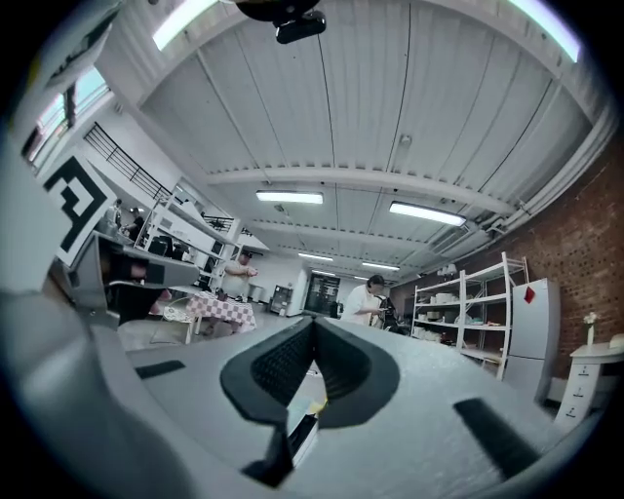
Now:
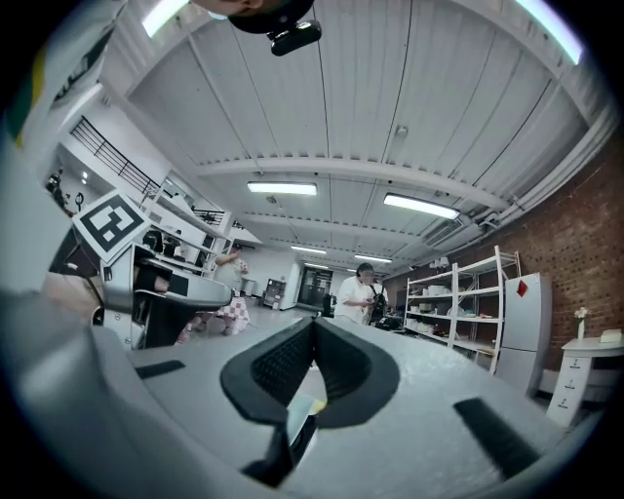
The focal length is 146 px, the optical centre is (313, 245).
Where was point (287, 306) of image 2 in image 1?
[293, 313]
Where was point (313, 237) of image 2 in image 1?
[320, 244]
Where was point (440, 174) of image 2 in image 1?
[445, 182]
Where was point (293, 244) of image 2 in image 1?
[301, 251]
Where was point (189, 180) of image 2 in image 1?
[199, 188]
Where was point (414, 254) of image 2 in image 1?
[422, 262]
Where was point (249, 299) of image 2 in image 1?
[256, 305]
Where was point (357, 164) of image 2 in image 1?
[362, 173]
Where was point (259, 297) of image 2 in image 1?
[266, 303]
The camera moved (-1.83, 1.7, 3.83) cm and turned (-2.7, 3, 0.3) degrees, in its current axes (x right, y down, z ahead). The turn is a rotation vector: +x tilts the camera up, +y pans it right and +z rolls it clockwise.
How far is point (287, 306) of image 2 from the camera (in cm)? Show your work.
Same point in image 1: (293, 313)
Lens distortion: small
With the camera's turn undone = (293, 313) rotated by (2.7, -3, -0.3) degrees = (286, 305)
Shift in x = 286 − 287 = -1 px, too small to triangulate
Estimated depth ≈ 535.6 cm
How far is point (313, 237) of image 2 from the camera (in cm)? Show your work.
Same point in image 1: (320, 244)
Lens distortion: small
With the camera's turn undone = (320, 244) rotated by (2.7, -3, -0.3) degrees = (312, 237)
Shift in x = 312 − 313 = -1 px, too small to triangulate
Estimated depth ≈ 481.3 cm
